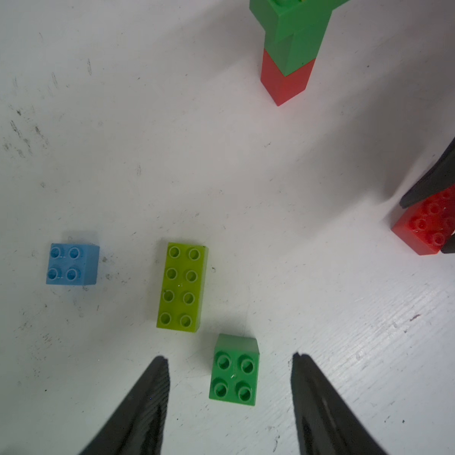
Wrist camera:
**Coming at the blue block at pixel column 74, row 259 from the same side as the green toy brick at pixel column 294, row 51: is that the left or right in the camera image?**
right

**If the green toy brick at pixel column 294, row 51 and the blue block at pixel column 74, row 259 swapped places, which way would the green toy brick at pixel column 294, row 51 have to move across the image, right or left?**
left

